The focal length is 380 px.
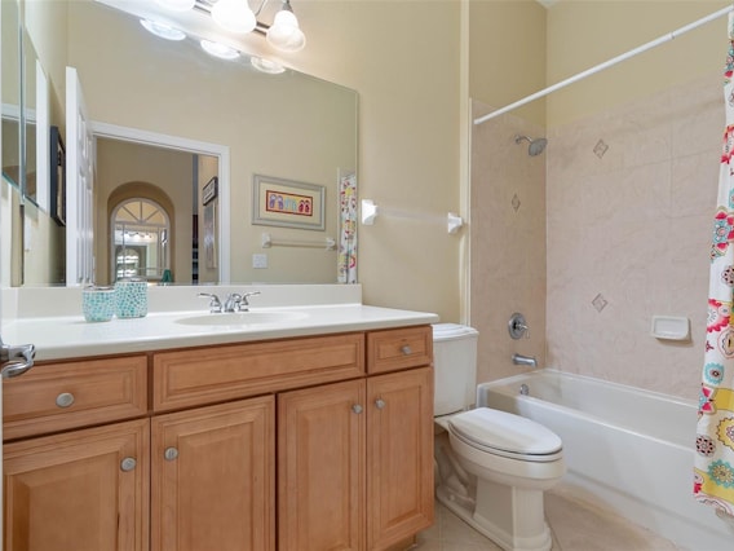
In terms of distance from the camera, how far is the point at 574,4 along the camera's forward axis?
2.46m

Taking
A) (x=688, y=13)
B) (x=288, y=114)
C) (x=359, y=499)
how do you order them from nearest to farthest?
(x=359, y=499), (x=288, y=114), (x=688, y=13)

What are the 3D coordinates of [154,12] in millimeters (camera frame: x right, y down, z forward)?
(-763, -944, 1374)

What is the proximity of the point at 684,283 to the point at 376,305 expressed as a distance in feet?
5.21

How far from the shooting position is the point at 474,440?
1.47m

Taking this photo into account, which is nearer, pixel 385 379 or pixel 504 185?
pixel 385 379

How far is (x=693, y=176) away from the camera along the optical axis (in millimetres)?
1948

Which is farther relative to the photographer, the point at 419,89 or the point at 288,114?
the point at 419,89

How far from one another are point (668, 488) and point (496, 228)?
1418 millimetres

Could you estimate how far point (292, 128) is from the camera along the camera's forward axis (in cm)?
169

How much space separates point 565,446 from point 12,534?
1.97 metres

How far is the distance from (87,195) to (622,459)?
2.29 m

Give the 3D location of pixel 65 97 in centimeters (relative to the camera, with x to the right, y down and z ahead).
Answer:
(-95, -56, 120)

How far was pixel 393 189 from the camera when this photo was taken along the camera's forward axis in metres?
1.97

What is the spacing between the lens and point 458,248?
7.19 ft

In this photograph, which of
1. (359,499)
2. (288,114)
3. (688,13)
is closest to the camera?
(359,499)

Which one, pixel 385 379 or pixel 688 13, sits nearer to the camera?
pixel 385 379

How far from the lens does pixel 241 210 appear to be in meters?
1.56

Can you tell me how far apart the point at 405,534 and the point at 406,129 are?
5.88 feet

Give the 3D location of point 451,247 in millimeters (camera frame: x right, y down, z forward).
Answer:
(478, -156, 2168)

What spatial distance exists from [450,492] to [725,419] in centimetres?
109

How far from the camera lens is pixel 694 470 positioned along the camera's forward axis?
1.41 m

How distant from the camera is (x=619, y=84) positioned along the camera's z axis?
2.25 meters
